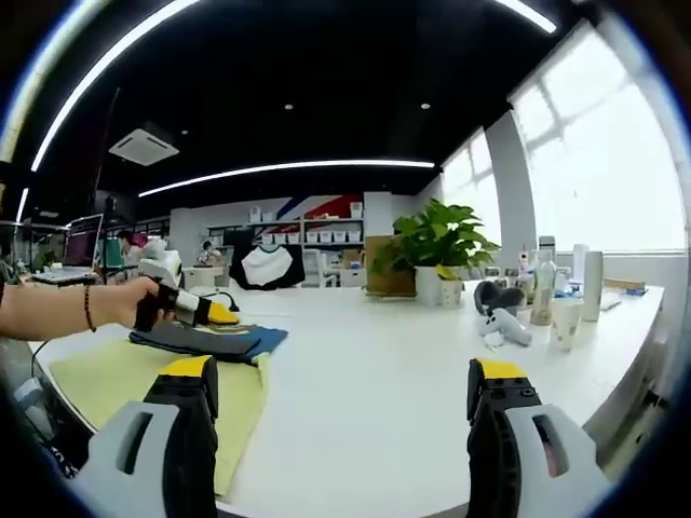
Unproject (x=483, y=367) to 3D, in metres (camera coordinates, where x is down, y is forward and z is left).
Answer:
(0.053, 0.085, -0.067)

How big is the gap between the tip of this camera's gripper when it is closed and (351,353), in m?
0.27

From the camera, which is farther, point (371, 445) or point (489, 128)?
point (489, 128)

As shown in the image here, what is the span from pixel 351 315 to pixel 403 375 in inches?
14.04

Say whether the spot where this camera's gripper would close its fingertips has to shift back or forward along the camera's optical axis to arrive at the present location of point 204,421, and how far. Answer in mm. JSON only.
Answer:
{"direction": "back", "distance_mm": 72}

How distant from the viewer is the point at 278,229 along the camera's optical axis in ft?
17.59

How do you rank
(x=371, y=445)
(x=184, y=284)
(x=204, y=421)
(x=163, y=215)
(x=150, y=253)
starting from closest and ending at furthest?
(x=204, y=421) → (x=371, y=445) → (x=150, y=253) → (x=184, y=284) → (x=163, y=215)

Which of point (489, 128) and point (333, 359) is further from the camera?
point (489, 128)

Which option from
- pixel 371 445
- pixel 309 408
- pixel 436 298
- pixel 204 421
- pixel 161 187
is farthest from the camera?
pixel 161 187

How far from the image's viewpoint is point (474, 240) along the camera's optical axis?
2.068 ft

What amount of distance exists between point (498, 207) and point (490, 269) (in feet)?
7.53

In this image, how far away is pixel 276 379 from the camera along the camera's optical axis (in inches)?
10.72

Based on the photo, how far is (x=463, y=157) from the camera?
10.059 feet

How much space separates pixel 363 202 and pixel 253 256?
4381 millimetres

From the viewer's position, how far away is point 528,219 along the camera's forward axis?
5.749 ft

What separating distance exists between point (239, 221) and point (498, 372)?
6.07 metres

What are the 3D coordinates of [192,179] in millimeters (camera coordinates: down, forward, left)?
(-1601, 3713, 3063)

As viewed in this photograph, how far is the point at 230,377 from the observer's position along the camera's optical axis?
25.8cm

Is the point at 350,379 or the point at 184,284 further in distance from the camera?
the point at 184,284

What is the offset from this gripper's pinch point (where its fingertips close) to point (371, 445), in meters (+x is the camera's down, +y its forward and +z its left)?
(0.110, 0.022, -0.014)

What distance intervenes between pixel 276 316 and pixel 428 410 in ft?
1.67

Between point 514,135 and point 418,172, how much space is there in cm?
283.2

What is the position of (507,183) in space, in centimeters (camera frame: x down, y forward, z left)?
(-85.8, 202.5, -190.6)

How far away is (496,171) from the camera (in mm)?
2227

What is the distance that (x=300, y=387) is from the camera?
0.833 ft

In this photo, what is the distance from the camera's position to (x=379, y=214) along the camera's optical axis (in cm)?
534.2

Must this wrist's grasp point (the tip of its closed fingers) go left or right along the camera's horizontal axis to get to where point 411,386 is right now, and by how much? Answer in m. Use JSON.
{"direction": "right", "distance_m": 0.076}
